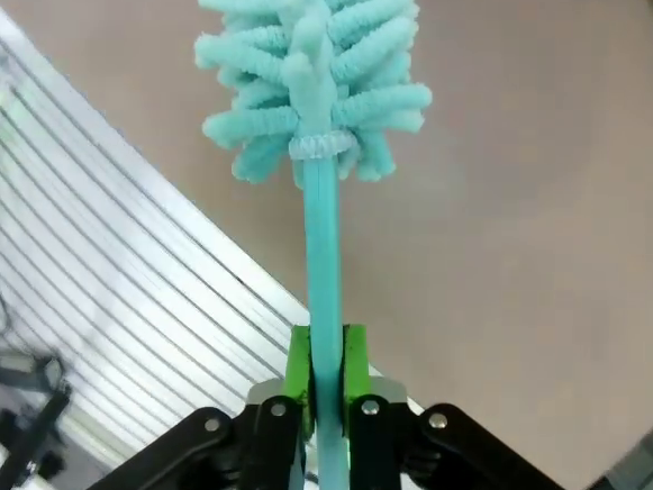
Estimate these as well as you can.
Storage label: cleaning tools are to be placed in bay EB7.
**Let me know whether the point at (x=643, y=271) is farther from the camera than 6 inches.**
yes

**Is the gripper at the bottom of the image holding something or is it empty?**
Holding something

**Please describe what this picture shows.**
A black gripper with green fingertips holds a fluffy teal duster by its handle above a plain brownish surface, with a ridged silver metal panel to the left.

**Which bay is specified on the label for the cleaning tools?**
The label specifies bay EB7.

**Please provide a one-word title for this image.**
Duster

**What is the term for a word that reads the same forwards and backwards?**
A palindrome

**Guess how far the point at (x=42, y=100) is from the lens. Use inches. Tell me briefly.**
Close to 14.2 inches.

